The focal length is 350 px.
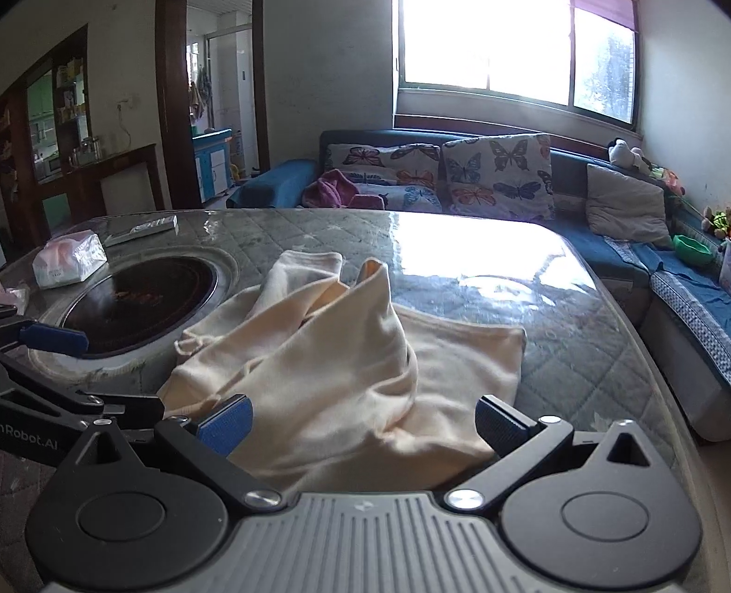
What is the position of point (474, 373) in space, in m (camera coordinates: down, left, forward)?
(0.060, -0.086, 0.259)

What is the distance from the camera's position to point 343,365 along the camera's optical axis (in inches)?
9.25

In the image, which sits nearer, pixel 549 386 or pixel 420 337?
pixel 549 386

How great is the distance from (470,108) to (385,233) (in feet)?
7.304

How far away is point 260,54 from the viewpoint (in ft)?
5.399

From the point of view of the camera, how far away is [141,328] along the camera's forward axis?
326 mm

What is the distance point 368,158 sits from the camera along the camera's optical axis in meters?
1.718

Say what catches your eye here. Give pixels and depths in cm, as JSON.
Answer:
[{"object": "table", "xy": [573, 327], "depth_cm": 31.7}, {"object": "blue sofa", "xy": [569, 180], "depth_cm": 164.9}, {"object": "tissue pack", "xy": [68, 265], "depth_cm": 38.9}, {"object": "flat grey box", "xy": [140, 230], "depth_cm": 55.9}]

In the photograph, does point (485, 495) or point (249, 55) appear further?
point (249, 55)

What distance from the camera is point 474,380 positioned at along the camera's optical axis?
0.826 feet

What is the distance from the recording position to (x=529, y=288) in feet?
1.265

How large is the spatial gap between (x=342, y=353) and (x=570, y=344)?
0.224 metres

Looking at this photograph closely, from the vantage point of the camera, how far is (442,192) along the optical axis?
1.730 m

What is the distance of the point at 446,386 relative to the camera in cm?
24.9

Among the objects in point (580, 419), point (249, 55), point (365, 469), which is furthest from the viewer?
point (249, 55)

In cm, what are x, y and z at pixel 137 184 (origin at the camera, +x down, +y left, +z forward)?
(-86.9, 170.8, 209.8)

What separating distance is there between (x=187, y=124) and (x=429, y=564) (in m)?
2.761

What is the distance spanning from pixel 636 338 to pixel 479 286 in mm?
201
